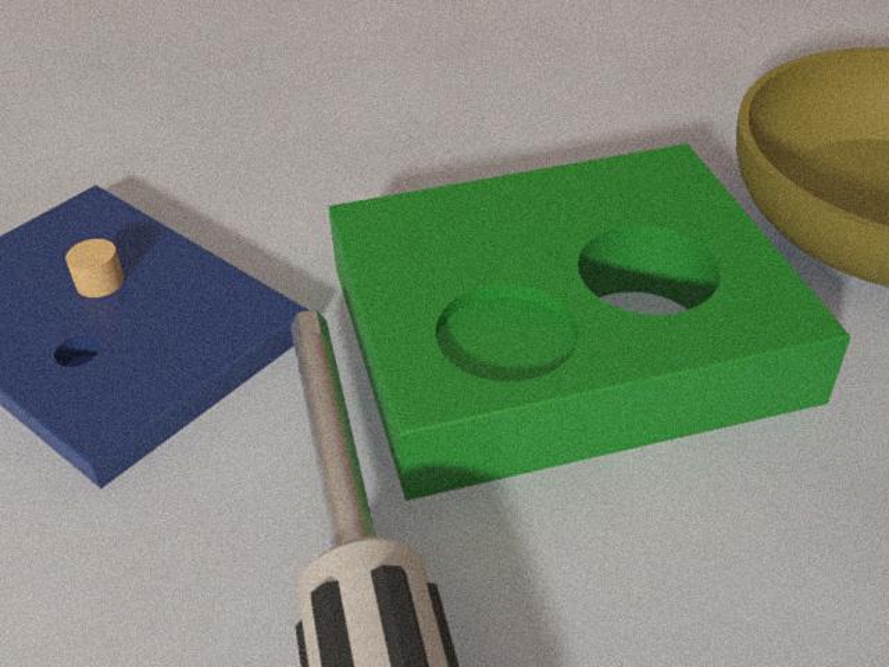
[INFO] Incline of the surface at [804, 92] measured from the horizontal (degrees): 74
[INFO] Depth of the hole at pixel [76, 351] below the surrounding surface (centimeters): 0.7
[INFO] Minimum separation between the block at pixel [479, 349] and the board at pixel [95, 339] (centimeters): 1.1
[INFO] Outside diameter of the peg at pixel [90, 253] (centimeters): 1.3
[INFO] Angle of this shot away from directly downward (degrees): 47
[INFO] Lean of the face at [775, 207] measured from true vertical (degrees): 13
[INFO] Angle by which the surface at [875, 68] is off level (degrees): 84
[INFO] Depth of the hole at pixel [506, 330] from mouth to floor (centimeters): 0.4
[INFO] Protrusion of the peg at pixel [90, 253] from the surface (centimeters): 1.0
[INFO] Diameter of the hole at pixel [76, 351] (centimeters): 1.2
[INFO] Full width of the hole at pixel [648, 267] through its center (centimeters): 3.6
